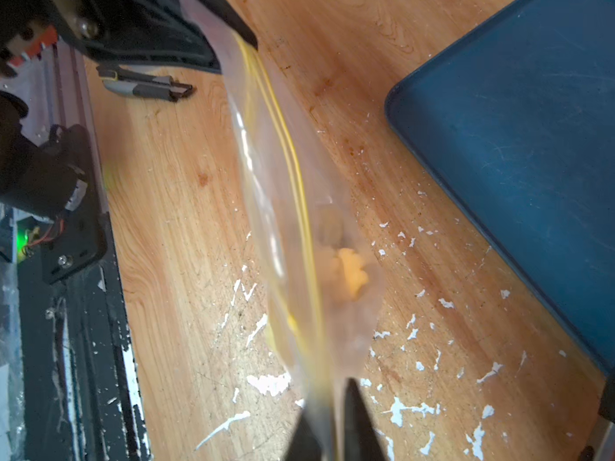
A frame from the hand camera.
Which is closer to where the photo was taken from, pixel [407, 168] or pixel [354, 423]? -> pixel [354, 423]
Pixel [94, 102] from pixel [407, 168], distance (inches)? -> 17.3in
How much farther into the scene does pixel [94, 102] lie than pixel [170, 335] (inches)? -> 6.0in
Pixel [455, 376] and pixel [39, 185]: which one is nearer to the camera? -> pixel [455, 376]
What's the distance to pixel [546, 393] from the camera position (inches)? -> 7.6in
